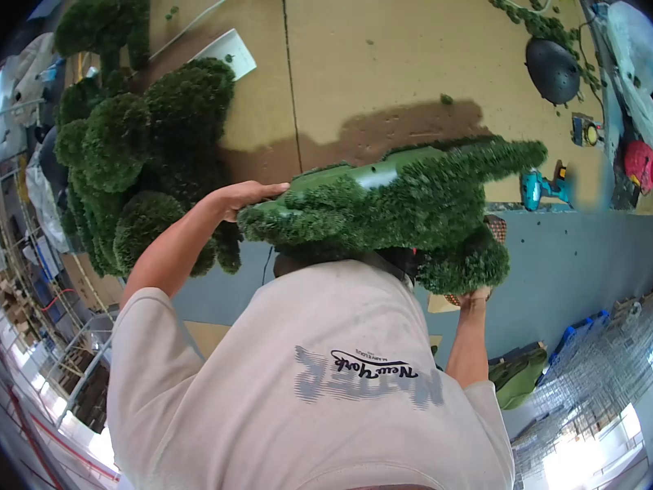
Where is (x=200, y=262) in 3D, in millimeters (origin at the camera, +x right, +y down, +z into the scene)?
(-251, 35, 453)

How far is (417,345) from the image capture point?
0.338 m

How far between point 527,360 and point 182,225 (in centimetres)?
273.4

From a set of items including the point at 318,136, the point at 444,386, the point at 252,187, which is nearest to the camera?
the point at 444,386

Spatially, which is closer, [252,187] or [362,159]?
[252,187]

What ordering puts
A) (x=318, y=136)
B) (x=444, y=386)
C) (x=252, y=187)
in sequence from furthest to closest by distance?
(x=318, y=136) > (x=252, y=187) > (x=444, y=386)

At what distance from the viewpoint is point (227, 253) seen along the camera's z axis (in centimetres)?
68.1

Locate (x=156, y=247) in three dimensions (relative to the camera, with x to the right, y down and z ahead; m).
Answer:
(-0.258, 0.004, 0.315)

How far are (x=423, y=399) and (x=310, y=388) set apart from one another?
119 millimetres

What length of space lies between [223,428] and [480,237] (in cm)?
49.3

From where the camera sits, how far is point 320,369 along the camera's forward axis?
0.224 m

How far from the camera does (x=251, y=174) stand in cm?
61.1

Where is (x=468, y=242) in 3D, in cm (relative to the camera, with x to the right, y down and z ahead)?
(27.5, -0.5, 43.0)

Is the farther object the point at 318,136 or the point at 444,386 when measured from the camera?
the point at 318,136

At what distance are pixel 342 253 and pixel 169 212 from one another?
13.60 inches

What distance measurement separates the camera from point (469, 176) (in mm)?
346

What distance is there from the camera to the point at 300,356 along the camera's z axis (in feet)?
0.770

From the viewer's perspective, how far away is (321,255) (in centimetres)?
43.8

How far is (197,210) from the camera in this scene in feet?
1.222

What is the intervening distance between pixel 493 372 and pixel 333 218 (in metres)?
2.382

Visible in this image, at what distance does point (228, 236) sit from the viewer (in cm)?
67.1

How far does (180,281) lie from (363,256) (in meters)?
0.350
